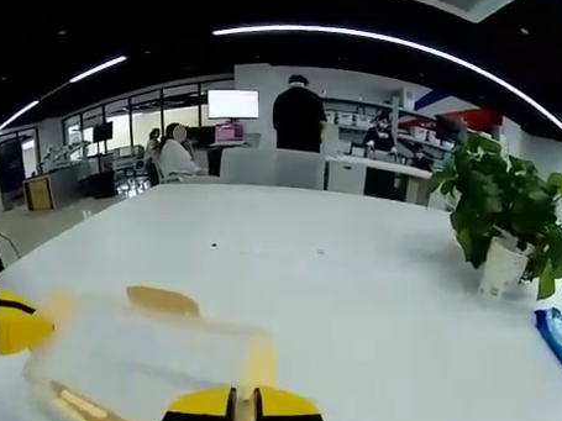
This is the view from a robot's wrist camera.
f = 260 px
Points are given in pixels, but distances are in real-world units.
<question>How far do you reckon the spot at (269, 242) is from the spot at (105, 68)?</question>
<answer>The distance is about 189.8 in.</answer>
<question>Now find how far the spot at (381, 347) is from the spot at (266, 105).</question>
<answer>192.3 in</answer>
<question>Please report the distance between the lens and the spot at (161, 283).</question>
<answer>It's about 14.1 in away.</answer>
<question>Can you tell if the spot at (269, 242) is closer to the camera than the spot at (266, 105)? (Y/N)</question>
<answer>Y</answer>
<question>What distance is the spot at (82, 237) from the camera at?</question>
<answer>20.6 in from the camera.</answer>
